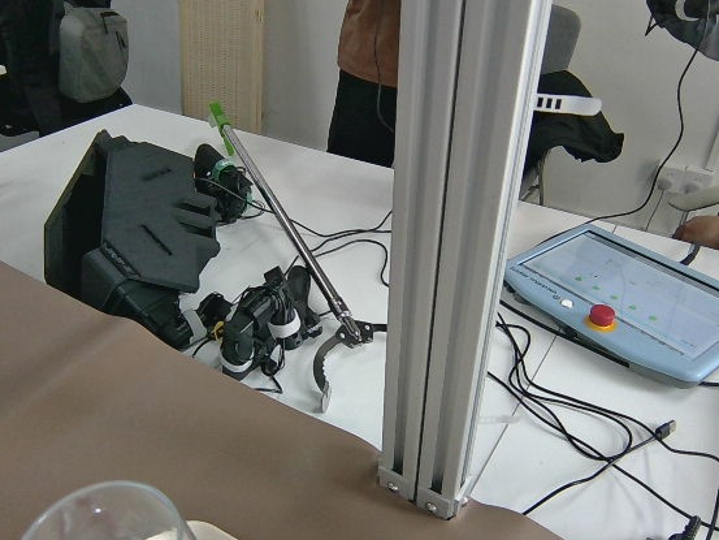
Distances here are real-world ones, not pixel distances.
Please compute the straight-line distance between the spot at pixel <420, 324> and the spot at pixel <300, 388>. 14.3 inches
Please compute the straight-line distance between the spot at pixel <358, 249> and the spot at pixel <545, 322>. 12.3 inches
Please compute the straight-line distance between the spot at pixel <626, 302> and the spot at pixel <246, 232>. 23.1 inches
